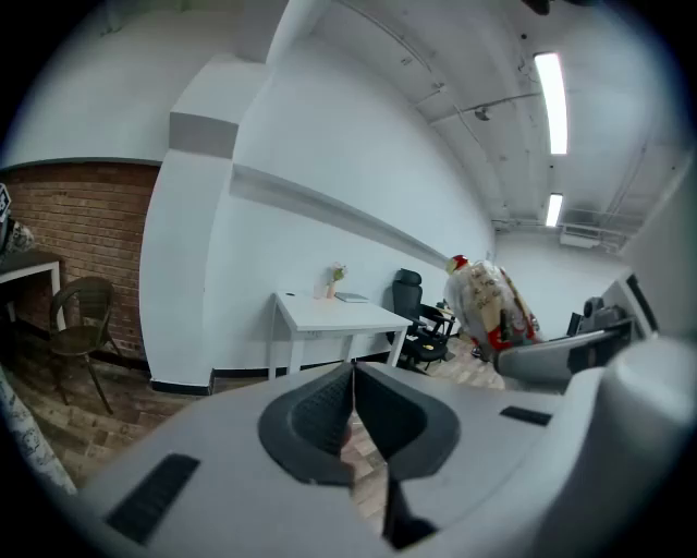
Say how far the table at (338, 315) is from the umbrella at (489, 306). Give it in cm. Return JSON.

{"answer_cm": 84.6}

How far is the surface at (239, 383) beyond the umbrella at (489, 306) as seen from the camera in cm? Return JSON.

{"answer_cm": 89.5}

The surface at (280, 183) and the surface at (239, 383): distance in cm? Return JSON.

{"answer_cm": 152.9}

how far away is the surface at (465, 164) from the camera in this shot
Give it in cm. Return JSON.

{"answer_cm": 214.9}

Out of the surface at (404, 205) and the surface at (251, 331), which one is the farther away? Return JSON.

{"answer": "surface at (404, 205)"}

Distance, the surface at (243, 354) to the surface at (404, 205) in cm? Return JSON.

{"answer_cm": 197.6}

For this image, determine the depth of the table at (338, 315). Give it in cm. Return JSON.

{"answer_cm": 93.0}

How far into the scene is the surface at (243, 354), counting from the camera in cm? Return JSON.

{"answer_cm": 108.1}

